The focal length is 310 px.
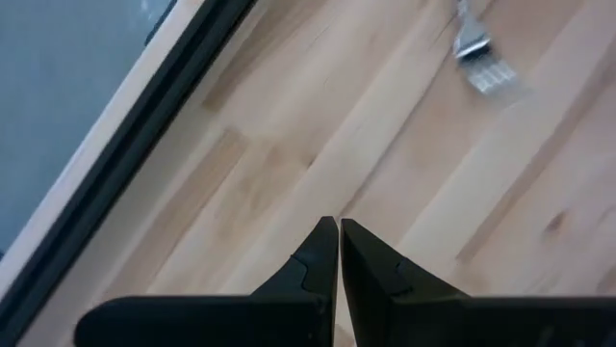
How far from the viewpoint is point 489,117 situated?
22.8cm

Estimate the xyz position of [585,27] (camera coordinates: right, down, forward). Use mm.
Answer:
(198, -107, 223)

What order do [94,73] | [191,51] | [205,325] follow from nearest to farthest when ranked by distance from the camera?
[205,325] < [191,51] < [94,73]

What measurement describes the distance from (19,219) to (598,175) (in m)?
0.44

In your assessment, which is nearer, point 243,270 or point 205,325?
point 205,325

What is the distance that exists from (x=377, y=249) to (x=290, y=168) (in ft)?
0.50

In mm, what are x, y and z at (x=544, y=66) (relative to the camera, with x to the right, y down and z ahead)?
(170, -80, 225)

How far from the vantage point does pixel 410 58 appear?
221mm

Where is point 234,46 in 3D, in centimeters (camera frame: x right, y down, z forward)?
(-5.3, -9.0, 21.5)

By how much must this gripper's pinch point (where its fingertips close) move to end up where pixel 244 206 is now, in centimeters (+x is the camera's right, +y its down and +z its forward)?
(-5.8, 0.3, 11.9)

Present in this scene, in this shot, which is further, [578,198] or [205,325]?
[578,198]

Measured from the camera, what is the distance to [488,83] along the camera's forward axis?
22.5cm

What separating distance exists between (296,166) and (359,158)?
46mm

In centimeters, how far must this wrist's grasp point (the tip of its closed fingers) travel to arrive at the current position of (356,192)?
12.3

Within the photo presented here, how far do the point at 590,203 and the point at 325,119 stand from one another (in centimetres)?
21.5

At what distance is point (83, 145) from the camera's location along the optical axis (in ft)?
0.70

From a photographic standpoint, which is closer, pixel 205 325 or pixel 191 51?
pixel 205 325

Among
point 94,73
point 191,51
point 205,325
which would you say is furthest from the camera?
point 94,73

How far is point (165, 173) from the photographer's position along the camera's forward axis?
0.732 feet

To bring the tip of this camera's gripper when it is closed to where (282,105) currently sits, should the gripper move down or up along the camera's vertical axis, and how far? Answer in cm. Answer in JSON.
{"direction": "up", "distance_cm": 6.9}

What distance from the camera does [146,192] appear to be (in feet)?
0.74

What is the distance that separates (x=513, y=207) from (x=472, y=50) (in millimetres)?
121

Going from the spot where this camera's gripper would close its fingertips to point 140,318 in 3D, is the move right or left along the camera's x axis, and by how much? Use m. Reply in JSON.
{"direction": "left", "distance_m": 0.029}

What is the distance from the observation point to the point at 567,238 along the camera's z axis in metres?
0.24

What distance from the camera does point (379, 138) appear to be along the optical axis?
0.23 meters

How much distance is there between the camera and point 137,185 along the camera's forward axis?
0.734 feet

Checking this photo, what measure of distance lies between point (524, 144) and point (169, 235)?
0.27 m
